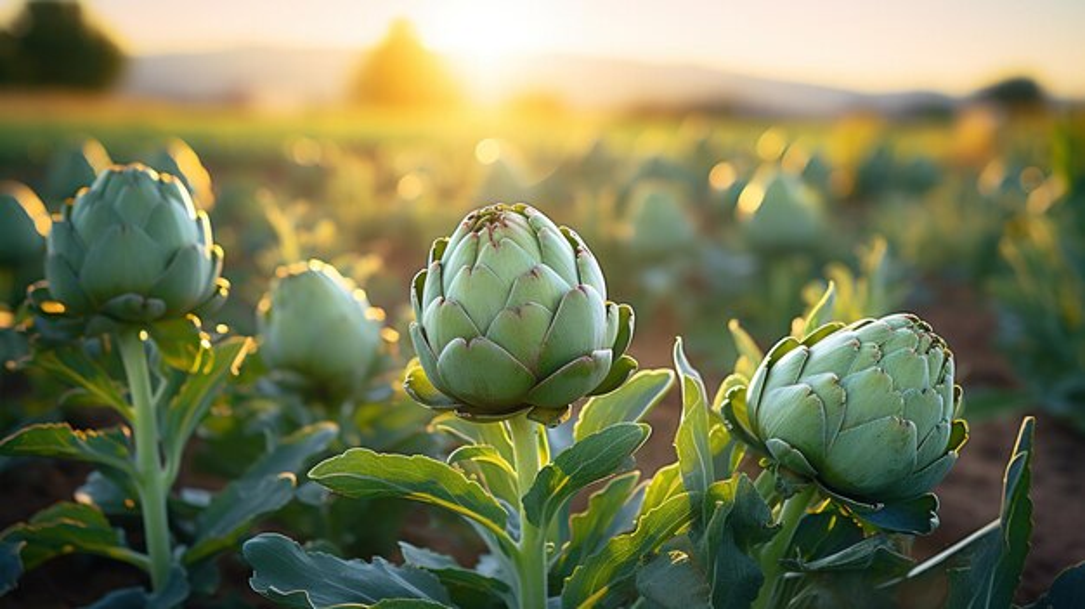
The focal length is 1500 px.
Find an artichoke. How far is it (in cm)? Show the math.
Location: (857, 410)
Endpoints: (723, 403), (962, 420)
Size in pixels = √((962 − 723)² + (420 − 403)²) = 240 px
Real size ≈ 10.9 cm
Depth = focal length × real size / size in pixels = 1500 × 10.9 / 240 = 68.1 cm
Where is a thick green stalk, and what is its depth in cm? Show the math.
Location: (146, 455)
Endpoints: (132, 330), (163, 587)
Size in pixels = √((163 − 132)² + (587 − 330)²) = 259 px
Real size ≈ 14.8 cm
Depth = focal length × real size / size in pixels = 1500 × 14.8 / 259 = 85.7 cm
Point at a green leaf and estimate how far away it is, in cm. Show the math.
Location: (411, 484)
Endpoints: (318, 464), (506, 514)
Size in pixels = √((506 − 318)² + (514 − 464)²) = 195 px
Real size ≈ 9.1 cm
Depth = focal length × real size / size in pixels = 1500 × 9.1 / 195 = 70.0 cm
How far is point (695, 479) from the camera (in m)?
0.715
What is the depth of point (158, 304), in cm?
79.9
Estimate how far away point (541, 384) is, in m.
0.661
